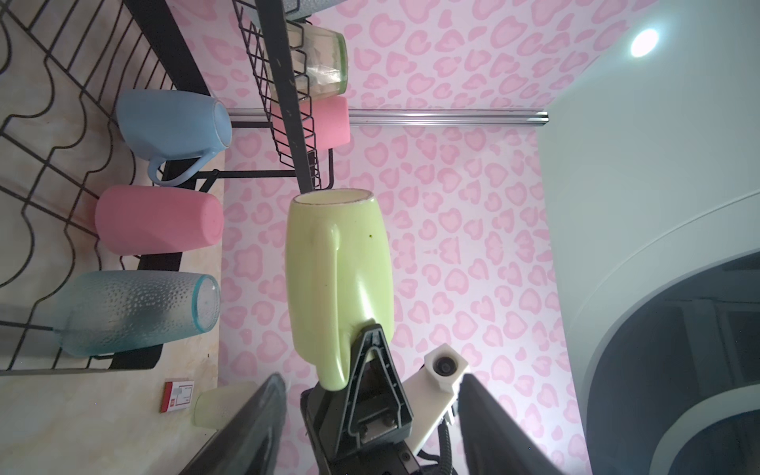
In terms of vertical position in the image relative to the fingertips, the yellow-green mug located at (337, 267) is further up.
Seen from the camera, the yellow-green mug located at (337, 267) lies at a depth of 6.2 inches.
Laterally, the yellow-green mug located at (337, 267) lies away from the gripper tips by 0.8 inches to the left.
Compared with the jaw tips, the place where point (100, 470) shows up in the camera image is lower.
